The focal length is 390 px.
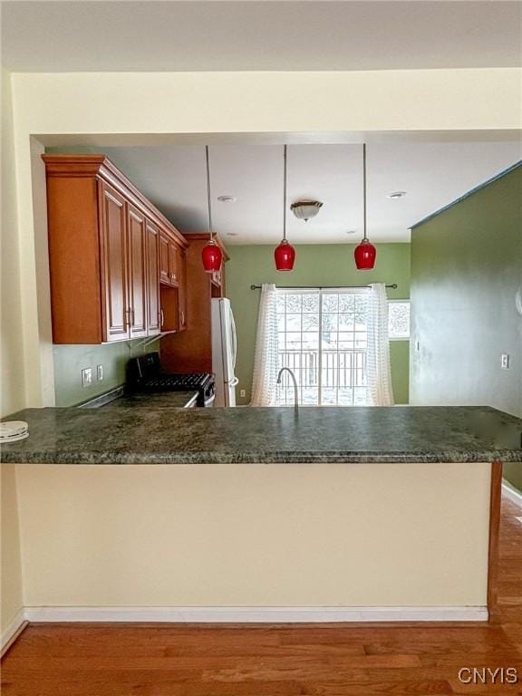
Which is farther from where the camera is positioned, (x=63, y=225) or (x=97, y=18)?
(x=63, y=225)

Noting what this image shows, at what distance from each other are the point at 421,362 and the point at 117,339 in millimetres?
3578

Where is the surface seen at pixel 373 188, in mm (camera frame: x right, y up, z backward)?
(939, 1323, -3205)

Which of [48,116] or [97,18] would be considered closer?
[97,18]

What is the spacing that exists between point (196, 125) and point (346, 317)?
14.1ft

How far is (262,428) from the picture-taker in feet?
4.96

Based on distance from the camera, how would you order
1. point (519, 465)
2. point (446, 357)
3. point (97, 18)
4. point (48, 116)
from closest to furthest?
point (97, 18), point (48, 116), point (519, 465), point (446, 357)

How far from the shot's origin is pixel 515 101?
168 cm

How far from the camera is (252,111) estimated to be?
1.69 metres

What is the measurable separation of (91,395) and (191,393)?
2.51 ft

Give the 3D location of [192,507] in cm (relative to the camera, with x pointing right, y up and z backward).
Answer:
(-30, -71, -171)

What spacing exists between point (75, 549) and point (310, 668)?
1105 mm

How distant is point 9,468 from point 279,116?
193cm

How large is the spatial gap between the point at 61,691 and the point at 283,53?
102 inches

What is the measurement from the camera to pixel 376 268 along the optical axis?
5.59 meters

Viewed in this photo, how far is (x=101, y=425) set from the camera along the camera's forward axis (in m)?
1.56

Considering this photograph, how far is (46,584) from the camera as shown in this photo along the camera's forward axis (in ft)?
5.70

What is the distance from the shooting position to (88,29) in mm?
1403

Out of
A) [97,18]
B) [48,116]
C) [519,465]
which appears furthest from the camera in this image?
[519,465]

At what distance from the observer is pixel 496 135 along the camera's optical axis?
5.76 feet

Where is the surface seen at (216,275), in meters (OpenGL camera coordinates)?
(-0.50, 0.81, -4.29)

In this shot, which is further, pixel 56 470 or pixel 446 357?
pixel 446 357

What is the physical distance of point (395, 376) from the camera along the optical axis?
570 cm
